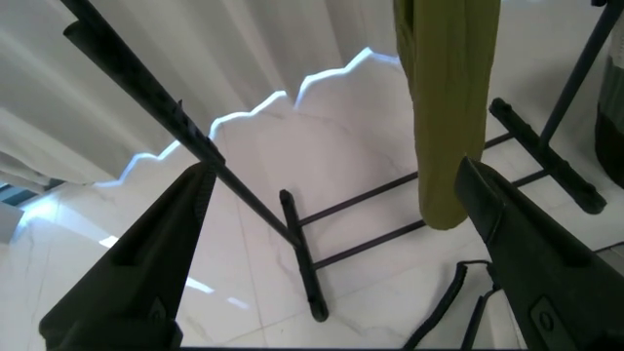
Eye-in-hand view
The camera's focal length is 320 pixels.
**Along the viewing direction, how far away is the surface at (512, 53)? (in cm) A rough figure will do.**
105 centimeters

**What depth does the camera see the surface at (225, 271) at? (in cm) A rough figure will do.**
96 centimeters

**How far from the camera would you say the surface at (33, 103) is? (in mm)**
994 millimeters

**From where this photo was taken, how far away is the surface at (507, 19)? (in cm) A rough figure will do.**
113 centimeters

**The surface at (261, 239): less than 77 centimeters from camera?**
No

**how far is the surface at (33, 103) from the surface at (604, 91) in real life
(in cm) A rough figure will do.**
154 centimeters

